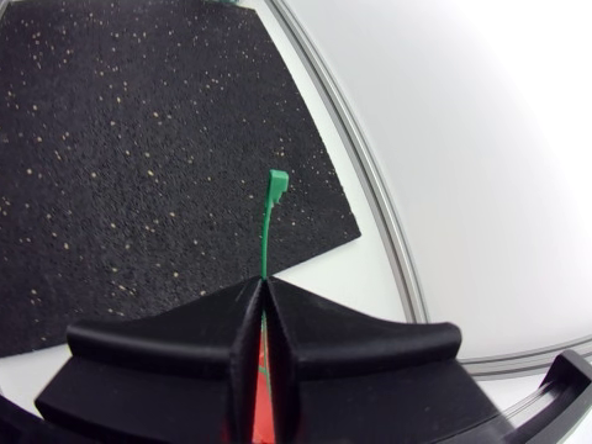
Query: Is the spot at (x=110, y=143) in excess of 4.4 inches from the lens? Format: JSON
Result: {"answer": true}
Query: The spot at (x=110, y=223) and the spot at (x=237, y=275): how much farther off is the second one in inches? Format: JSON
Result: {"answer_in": 3.2}
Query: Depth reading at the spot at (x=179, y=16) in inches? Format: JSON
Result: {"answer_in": 15.8}
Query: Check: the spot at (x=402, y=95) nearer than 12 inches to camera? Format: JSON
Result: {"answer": false}
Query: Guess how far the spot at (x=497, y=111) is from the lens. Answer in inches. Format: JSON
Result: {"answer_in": 14.7}
